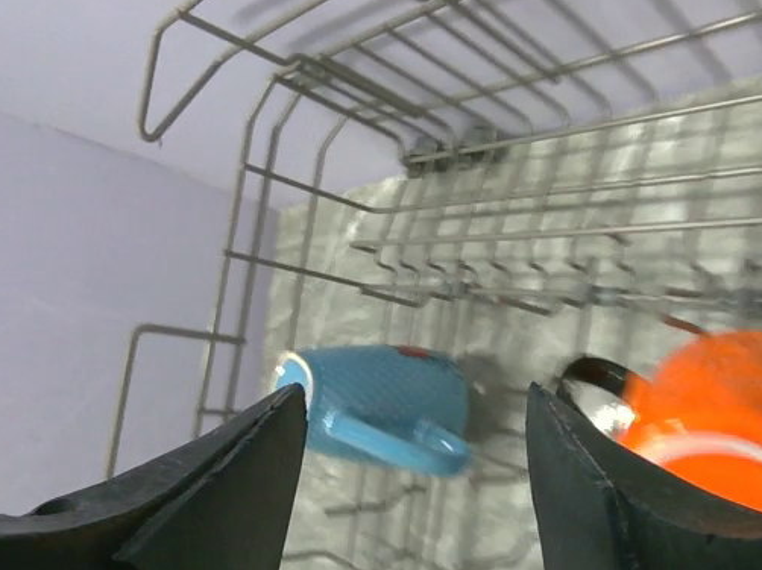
Measured sideways from the fingers, the position of the blue mug at column 389, row 407 is 2 cm to the left.
Measured sideways from the fingers, the position of the orange mug at column 730, row 414 is 10 cm to the right.
The along-axis distance from the fingertips to the blue mug at column 389, row 407 works out to 10 cm.
